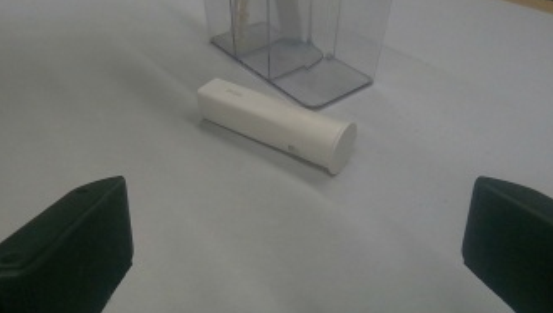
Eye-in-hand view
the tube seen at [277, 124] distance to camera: 182mm.
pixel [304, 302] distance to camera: 135mm.
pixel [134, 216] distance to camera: 161mm.
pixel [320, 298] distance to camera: 136mm.
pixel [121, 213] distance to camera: 77mm.
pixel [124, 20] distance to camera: 323mm.
